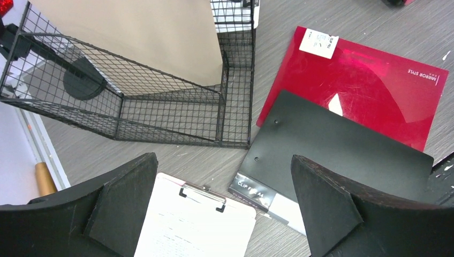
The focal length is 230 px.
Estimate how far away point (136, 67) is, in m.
0.415
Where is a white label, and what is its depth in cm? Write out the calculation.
Pixel: (319, 43)
Opposite edges: (303, 38), (335, 48)
Size in the image = √((335 − 303)² + (48 − 38)²) = 34 px
Real size ≈ 7.2 cm
Distance from the camera = focal length × real size ÷ size in the image = 230 × 7.2 ÷ 34 = 48.7 cm
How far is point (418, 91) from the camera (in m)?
0.464
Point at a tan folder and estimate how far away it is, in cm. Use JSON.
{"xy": [158, 32], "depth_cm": 35.6}
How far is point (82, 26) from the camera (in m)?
0.334
